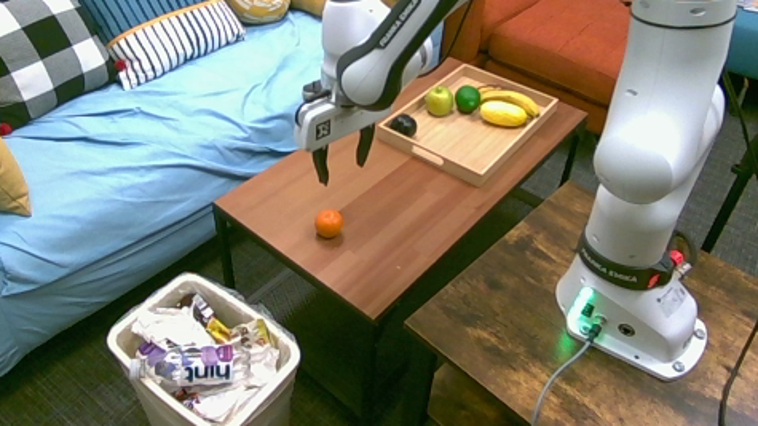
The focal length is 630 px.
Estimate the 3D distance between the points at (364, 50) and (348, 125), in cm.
24.0
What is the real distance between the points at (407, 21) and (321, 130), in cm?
28.7
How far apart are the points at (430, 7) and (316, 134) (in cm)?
32.6
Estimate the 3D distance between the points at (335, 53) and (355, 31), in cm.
4.9
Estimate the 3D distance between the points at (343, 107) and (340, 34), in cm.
13.8
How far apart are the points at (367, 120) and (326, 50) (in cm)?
17.5
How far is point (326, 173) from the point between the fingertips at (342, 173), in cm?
5.7
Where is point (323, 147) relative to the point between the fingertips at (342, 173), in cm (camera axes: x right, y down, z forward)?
-3.3, -5.0, -8.6
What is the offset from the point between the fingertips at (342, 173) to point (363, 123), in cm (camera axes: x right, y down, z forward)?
3.6, -9.1, -5.5
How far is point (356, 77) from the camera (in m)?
0.886
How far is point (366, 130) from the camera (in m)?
1.140
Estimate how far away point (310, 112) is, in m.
1.026
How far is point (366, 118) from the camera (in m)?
1.114
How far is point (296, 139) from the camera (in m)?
1.058
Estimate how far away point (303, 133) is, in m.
1.035
